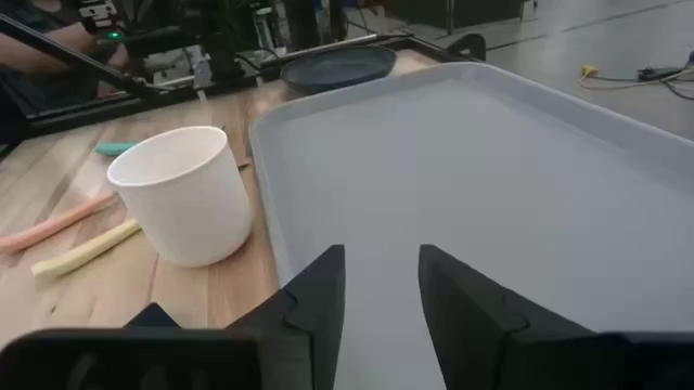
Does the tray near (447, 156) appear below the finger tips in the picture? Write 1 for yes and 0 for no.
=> 0
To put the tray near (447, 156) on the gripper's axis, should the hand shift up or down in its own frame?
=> down
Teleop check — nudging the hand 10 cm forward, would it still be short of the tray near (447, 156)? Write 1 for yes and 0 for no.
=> 1
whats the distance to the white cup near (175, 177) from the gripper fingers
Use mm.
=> 179 mm
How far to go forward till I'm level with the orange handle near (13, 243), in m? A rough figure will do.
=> 0.20 m
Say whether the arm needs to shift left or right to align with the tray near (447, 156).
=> right
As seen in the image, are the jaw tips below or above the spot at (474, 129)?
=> below
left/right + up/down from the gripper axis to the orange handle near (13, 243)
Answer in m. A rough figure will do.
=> left by 0.33 m, down by 0.10 m
